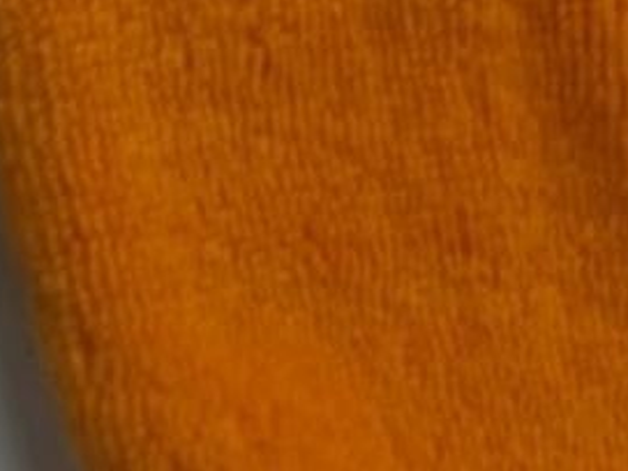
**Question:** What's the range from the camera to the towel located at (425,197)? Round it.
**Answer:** 0.16 meters, roughly.

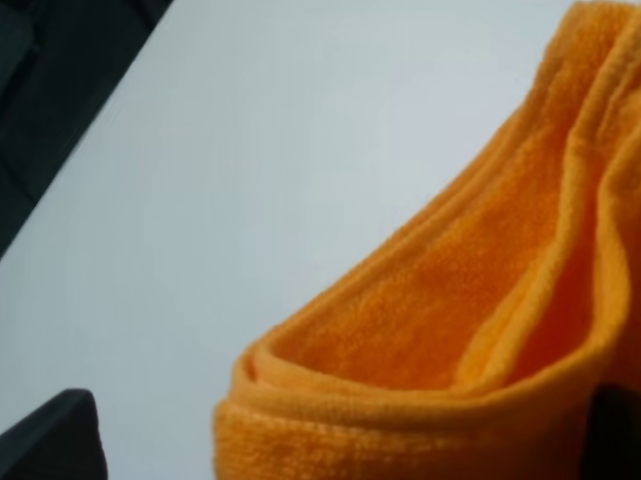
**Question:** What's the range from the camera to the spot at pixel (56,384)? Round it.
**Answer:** 0.35 meters, roughly.

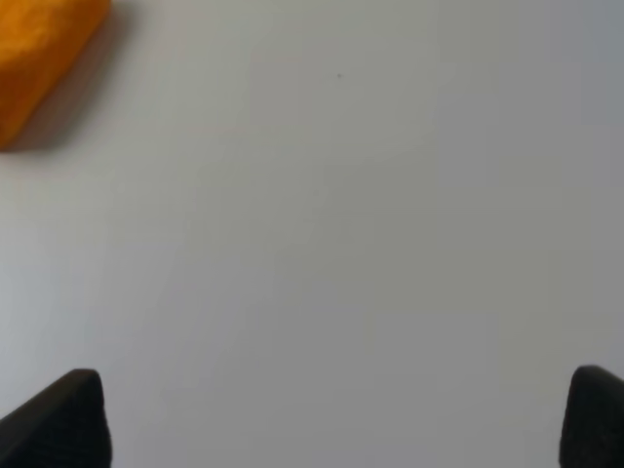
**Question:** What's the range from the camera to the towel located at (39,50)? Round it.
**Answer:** 0.48 meters, roughly.

